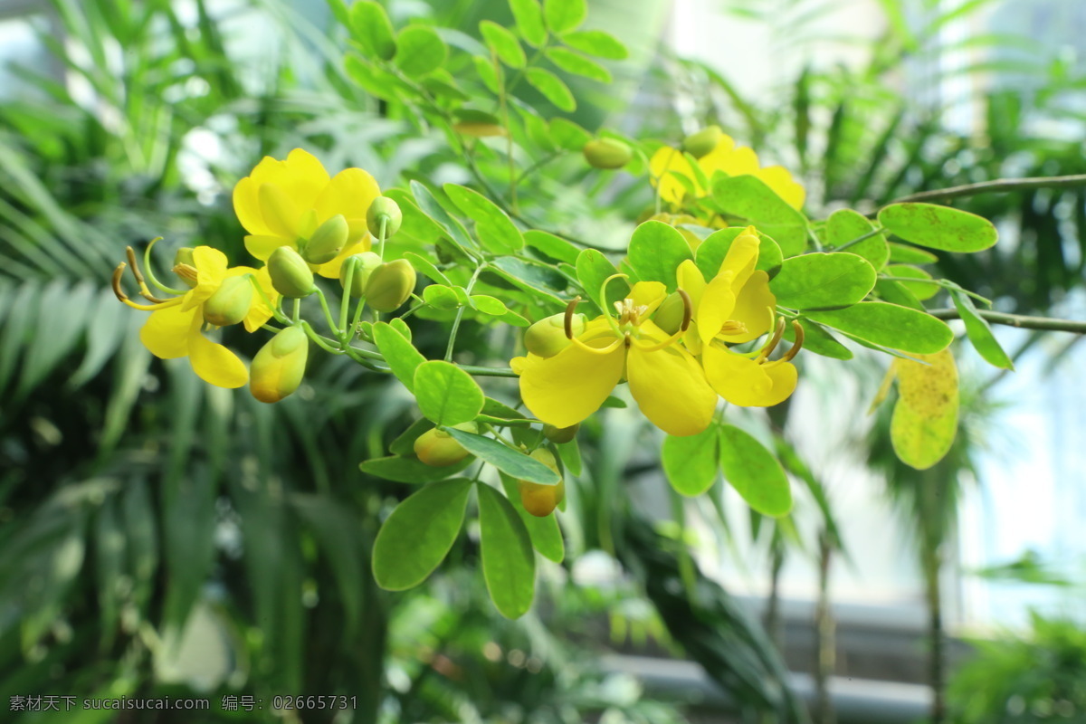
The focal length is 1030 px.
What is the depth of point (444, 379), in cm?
21.3
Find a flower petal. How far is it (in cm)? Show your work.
Position in the image: (570, 381)
Endpoints: (525, 404), (624, 352)
Apparent size = sqrt((624 - 525)**2 + (404 - 352)**2) = 112 px
Physical size ~ 2.2 cm
Depth = focal length * physical size / apparent size = 1030 * 2.2 / 112 = 20.2 cm
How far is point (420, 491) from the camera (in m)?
0.25
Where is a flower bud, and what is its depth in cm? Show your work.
Position in the image: (279, 366)
Endpoints: (259, 399), (300, 329)
Apparent size = sqrt((300 - 259)**2 + (399 - 329)**2) = 81 px
Physical size ~ 1.7 cm
Depth = focal length * physical size / apparent size = 1030 * 1.7 / 81 = 21.6 cm
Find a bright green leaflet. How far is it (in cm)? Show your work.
Position in the image: (890, 326)
Endpoints: (809, 313), (952, 338)
Apparent size = sqrt((952 - 809)**2 + (338 - 313)**2) = 145 px
Physical size ~ 3.3 cm
Depth = focal length * physical size / apparent size = 1030 * 3.3 / 145 = 23.4 cm
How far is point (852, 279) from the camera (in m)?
0.22
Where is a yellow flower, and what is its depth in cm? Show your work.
Position in the image: (614, 362)
Endpoints: (512, 368), (704, 375)
Apparent size = sqrt((704 - 512)**2 + (375 - 368)**2) = 192 px
Physical size ~ 3.7 cm
Depth = focal length * physical size / apparent size = 1030 * 3.7 / 192 = 19.8 cm
